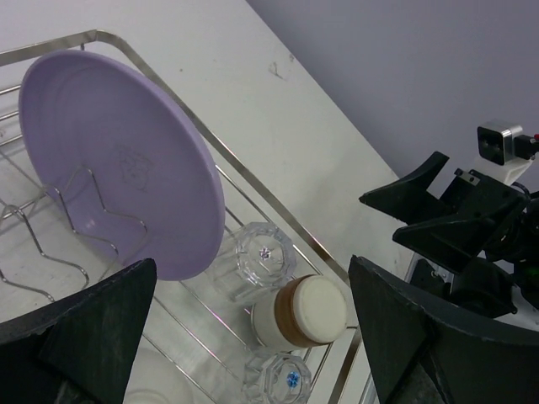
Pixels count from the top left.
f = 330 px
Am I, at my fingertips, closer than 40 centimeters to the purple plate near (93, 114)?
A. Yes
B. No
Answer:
A
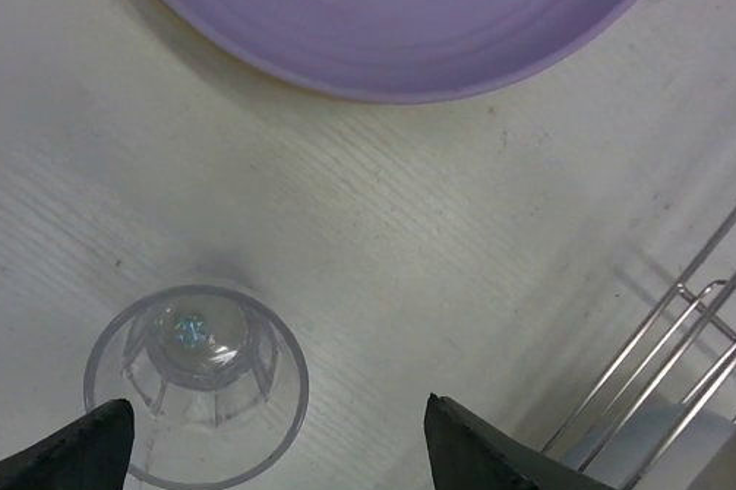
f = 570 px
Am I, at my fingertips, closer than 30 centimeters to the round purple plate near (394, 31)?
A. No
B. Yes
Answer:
B
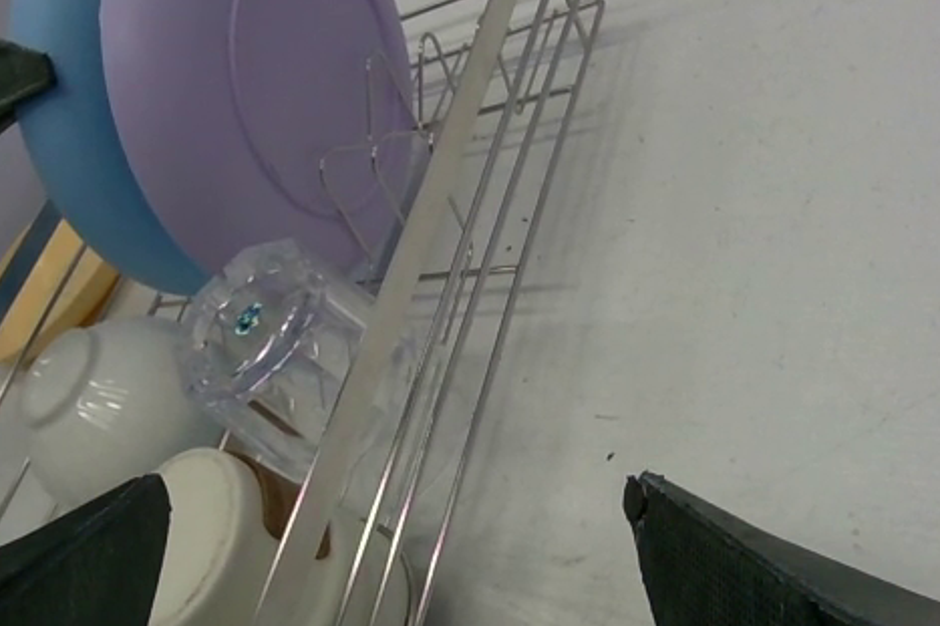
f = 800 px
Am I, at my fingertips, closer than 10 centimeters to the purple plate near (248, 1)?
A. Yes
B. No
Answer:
B
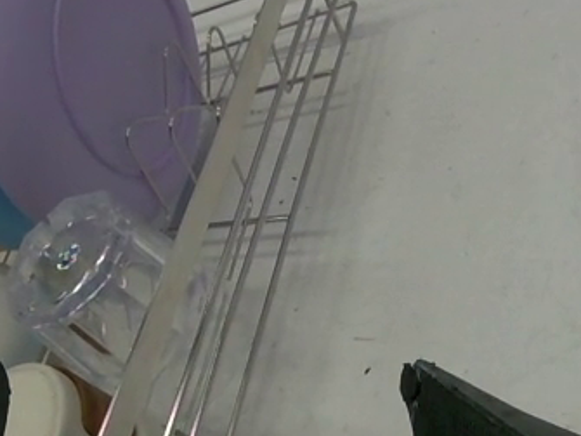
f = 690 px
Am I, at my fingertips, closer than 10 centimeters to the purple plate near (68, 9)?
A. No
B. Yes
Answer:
A
